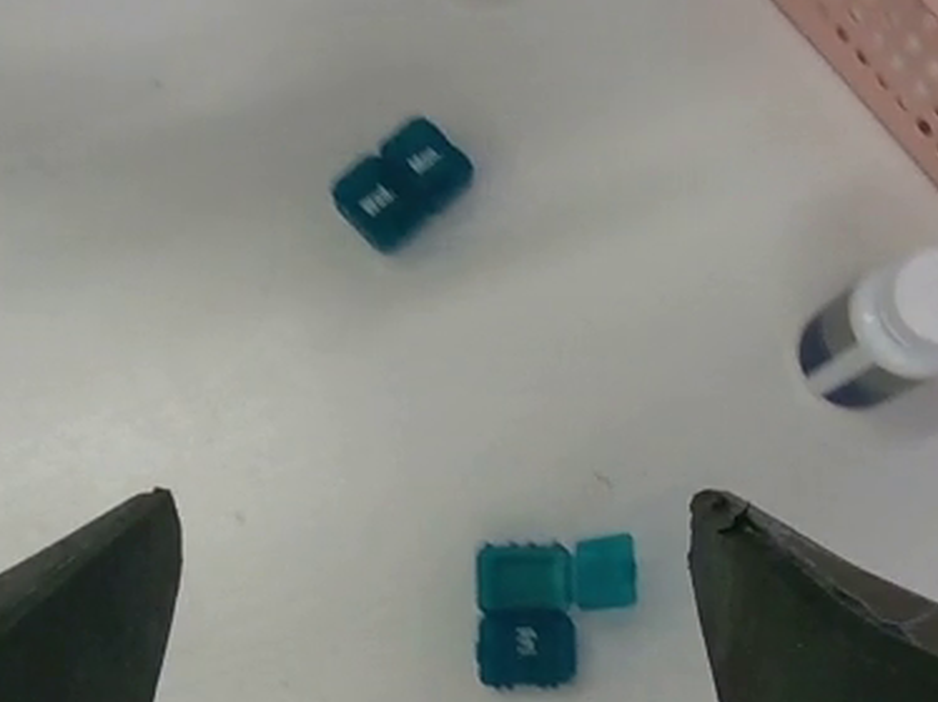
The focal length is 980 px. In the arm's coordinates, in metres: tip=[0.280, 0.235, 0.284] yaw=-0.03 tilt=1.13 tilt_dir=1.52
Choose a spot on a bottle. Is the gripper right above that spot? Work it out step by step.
Bottle: pixel (911, 319)
Going straight down, the gripper lands at: (399, 592)
Offset right in the image ≈ 0.187 m
Offset up in the image ≈ 0.097 m
Image right, in the arm's axes = (cos(yaw), sin(yaw)) = (cos(-0.03), sin(-0.03)) = (1.000, -0.030)
Image up, in the arm's axes = (-sin(yaw), cos(yaw)) = (0.030, 1.000)
Move = offset right × image right + offset up × image up = 0.187 × (1.000, -0.030) + 0.097 × (0.030, 1.000) = (0.190, 0.091) m
Goal = tip + move = (0.280, 0.235) + (0.190, 0.091) = (0.470, 0.326) m
Distance to move = √(0.190² + 0.091²) = 0.211 m
Lined up (within 0.02 m)? 0.211 ≥ 0.02, so no
